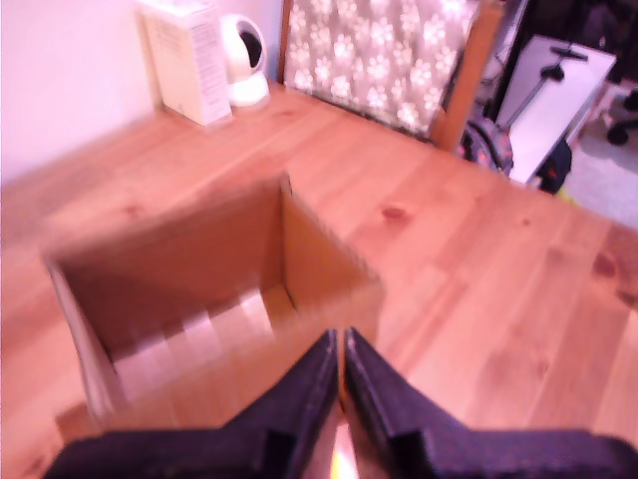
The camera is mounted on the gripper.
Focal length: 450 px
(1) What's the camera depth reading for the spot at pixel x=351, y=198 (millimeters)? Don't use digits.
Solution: five hundred forty-seven millimetres
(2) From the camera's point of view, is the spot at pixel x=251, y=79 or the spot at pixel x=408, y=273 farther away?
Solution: the spot at pixel x=251, y=79
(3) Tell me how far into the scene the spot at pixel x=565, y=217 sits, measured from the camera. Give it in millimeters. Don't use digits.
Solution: five hundred twenty-seven millimetres
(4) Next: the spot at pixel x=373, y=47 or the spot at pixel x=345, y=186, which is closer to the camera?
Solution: the spot at pixel x=345, y=186
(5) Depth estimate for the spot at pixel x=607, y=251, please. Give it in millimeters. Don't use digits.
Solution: four hundred eighty-seven millimetres
